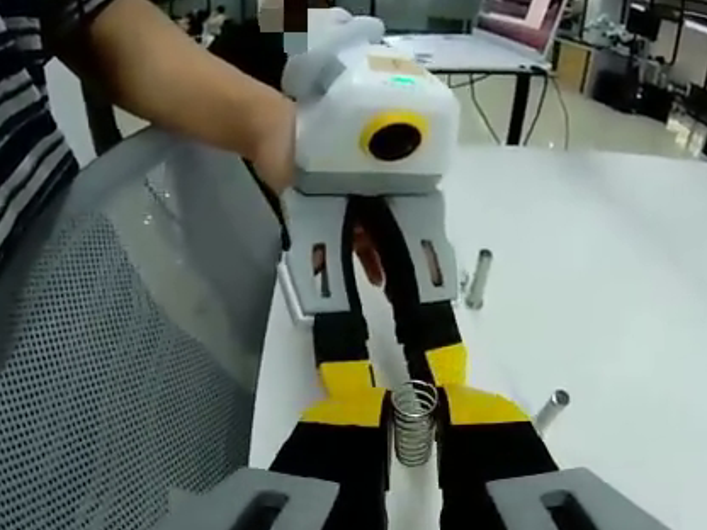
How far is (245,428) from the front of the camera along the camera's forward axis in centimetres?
26.0

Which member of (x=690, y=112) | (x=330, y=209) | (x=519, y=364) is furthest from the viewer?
(x=690, y=112)

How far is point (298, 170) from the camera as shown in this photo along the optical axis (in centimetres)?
15.7

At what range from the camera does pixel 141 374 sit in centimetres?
20.2

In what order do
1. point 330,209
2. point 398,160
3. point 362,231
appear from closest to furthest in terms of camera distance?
point 398,160 → point 330,209 → point 362,231

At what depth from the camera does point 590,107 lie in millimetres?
3454

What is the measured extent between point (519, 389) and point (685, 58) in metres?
5.55

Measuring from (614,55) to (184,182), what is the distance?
525.9 centimetres

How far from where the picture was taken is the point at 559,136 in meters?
2.65

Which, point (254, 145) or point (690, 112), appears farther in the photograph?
point (690, 112)

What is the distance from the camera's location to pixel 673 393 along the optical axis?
199 millimetres

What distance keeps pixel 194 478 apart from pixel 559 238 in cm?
42.9

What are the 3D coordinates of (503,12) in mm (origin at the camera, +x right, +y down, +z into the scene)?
(311, -544, 589)

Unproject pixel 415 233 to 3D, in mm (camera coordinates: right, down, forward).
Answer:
(31, -16, 177)

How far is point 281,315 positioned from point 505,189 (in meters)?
0.34

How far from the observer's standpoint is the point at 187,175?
0.28 m

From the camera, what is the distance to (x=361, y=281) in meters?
0.34

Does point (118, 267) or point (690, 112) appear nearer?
point (118, 267)

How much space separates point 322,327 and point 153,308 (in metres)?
0.15

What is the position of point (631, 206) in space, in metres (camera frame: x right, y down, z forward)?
(0.414, -0.081, 0.419)

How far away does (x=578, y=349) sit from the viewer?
254mm

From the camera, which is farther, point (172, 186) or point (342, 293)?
point (172, 186)

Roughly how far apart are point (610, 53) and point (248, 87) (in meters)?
5.22
